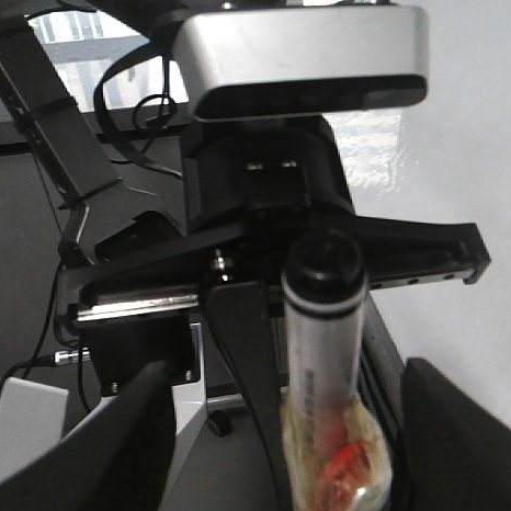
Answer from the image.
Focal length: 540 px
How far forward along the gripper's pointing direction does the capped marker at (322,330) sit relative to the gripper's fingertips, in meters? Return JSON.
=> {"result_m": 0.007}
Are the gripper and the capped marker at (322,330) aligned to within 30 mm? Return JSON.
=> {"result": true}
